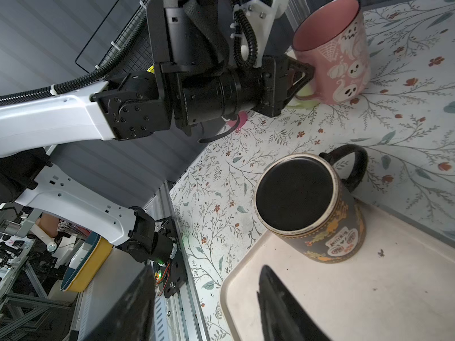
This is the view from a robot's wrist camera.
Q1. Should a hand pushing the black mug seen at (306, 207) toward the gripper rest on its right side, camera's view?
[a] no [b] yes
A1. b

Q2. Say the tray seen at (409, 290) is blown rightward. Does it drift toward the middle or the edge of the image?
[a] the middle [b] the edge
A2. b

Q3. If a pan meant to centre the tray seen at (409, 290) went the wrong way, which edge of the view would the tray seen at (409, 290) drift toward, left or right?
[a] right [b] left
A3. a

